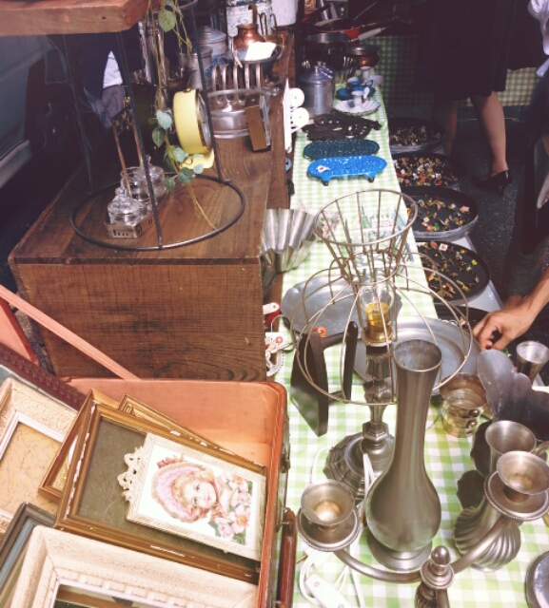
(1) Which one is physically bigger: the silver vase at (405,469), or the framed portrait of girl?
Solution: The silver vase
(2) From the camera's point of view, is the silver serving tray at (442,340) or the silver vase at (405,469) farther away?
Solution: The silver serving tray
